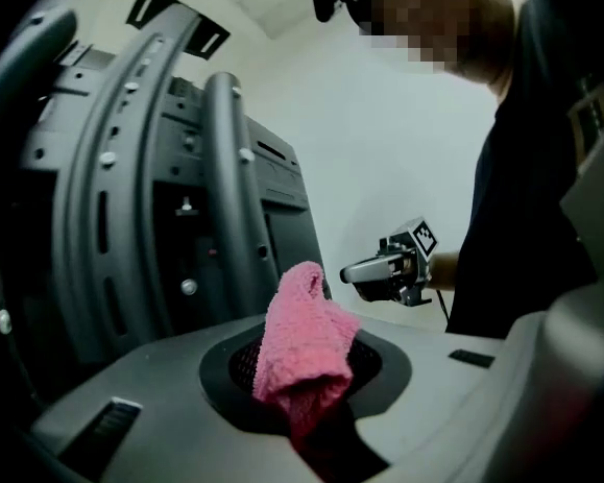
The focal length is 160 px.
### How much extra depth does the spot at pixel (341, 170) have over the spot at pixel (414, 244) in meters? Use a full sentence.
The extra depth of the spot at pixel (341, 170) over the spot at pixel (414, 244) is 0.360 meters.

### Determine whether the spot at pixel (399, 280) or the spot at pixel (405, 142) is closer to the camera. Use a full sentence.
Weighing the spot at pixel (399, 280) against the spot at pixel (405, 142) for camera distance, the nearer is the spot at pixel (399, 280).

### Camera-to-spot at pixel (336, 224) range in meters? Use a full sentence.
Looking through the camera, the spot at pixel (336, 224) is about 0.656 meters away.

